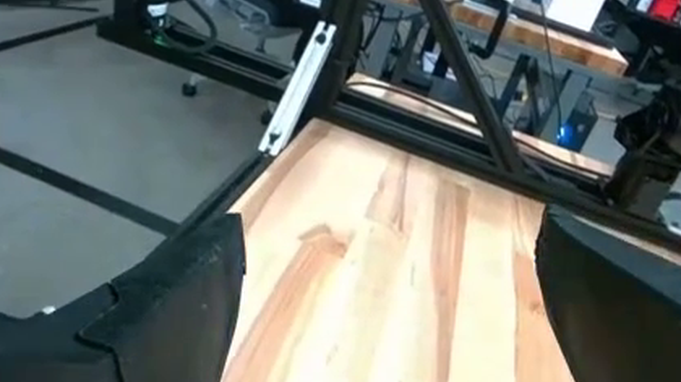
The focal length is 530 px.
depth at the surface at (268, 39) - 203.7 cm.
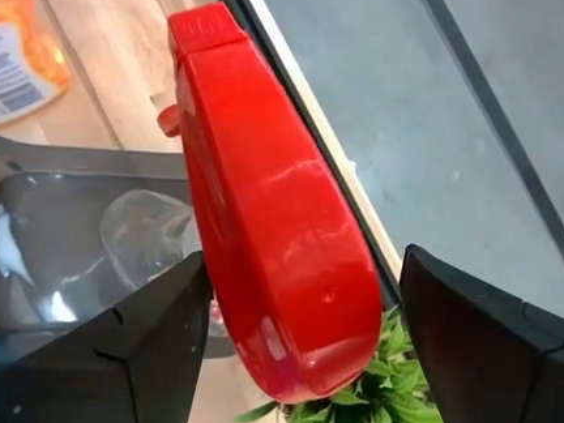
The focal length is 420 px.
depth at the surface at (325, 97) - 133.1 cm.
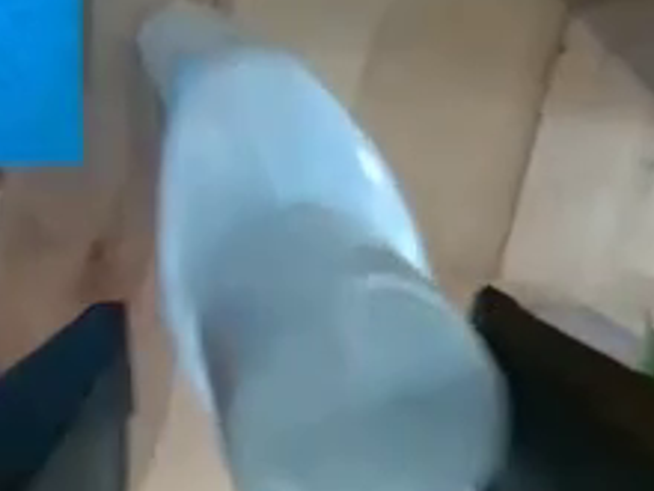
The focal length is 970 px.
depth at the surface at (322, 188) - 11.8 cm.
